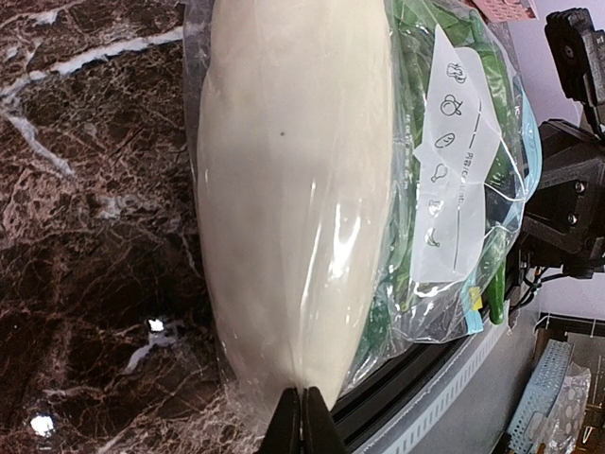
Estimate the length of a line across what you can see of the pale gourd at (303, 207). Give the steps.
True size ~ 6.2 cm
Opposite edges: (198, 207), (388, 207)
Size in pixels = 388 - 198 = 190 px
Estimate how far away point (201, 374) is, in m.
0.127
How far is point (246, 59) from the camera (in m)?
0.086
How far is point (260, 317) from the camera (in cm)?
9.1
